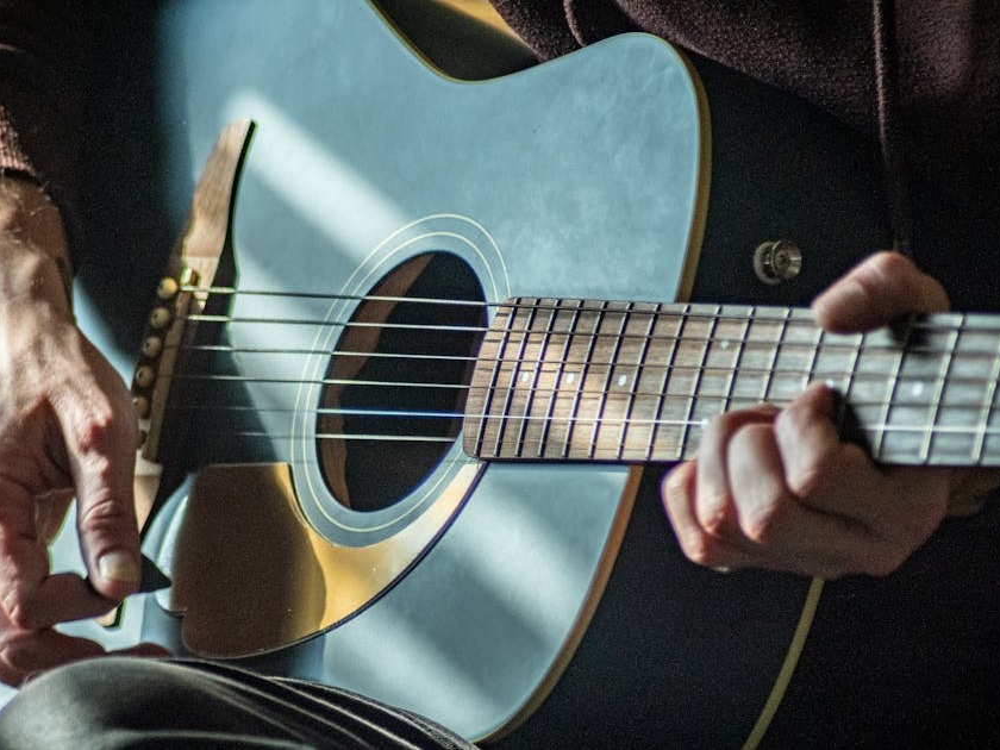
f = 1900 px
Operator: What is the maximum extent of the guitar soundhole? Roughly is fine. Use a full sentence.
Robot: The longest measurement of the guitar soundhole is around 104 mm.
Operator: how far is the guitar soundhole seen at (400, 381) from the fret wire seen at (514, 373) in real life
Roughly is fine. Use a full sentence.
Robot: The fret wire seen at (514, 373) and the guitar soundhole seen at (400, 381) are 58 mm apart.
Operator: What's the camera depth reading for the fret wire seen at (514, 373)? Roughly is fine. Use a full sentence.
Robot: From where the picture was taken, the fret wire seen at (514, 373) is about 644 mm away.
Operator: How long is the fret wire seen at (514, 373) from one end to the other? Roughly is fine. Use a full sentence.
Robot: Lengthwise, the fret wire seen at (514, 373) comes in at around 51 mm.
